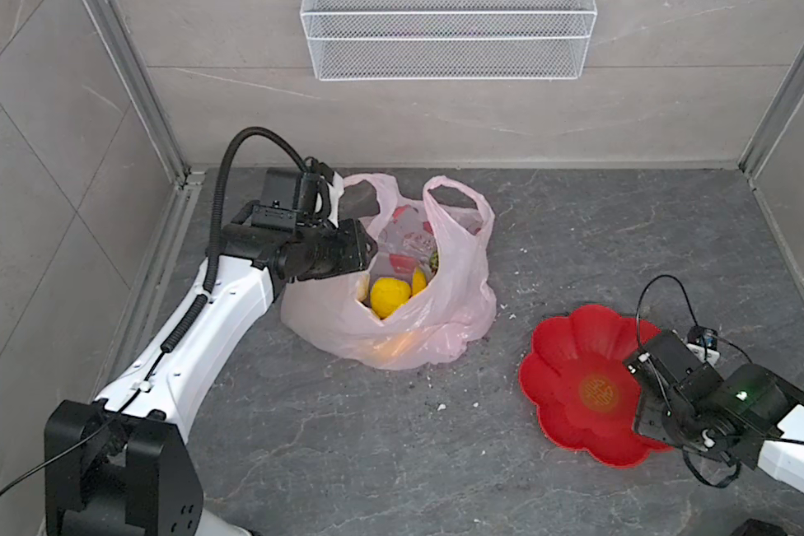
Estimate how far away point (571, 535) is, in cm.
80.1
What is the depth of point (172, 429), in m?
0.427
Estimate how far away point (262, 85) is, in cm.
111.9
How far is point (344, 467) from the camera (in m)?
0.855
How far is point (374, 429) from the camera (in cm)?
89.2
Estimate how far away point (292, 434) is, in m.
0.887
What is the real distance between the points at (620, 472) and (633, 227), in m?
0.459
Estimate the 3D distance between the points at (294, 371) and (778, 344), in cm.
79.0
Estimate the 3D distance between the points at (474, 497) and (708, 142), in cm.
84.7
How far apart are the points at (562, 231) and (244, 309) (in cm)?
71.6
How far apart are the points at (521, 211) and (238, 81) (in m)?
0.584
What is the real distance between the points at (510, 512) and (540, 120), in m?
0.701
